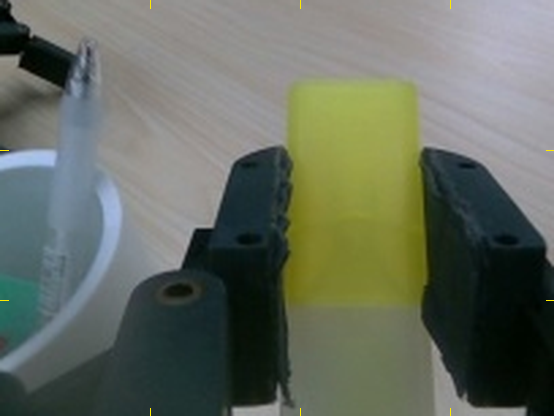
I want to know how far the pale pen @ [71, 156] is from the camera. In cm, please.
16.5 cm

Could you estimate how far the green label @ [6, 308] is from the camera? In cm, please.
17.7 cm

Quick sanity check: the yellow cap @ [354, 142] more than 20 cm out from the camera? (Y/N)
N

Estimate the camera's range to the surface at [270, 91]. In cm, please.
35.4 cm

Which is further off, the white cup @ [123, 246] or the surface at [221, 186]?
the surface at [221, 186]

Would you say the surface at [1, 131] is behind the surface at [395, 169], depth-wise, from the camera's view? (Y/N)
Y

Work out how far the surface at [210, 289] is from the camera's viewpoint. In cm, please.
7.0 cm

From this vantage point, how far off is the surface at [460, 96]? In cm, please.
31.5 cm

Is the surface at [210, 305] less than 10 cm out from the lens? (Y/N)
Y

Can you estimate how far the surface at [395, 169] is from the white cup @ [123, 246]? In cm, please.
9.0 cm

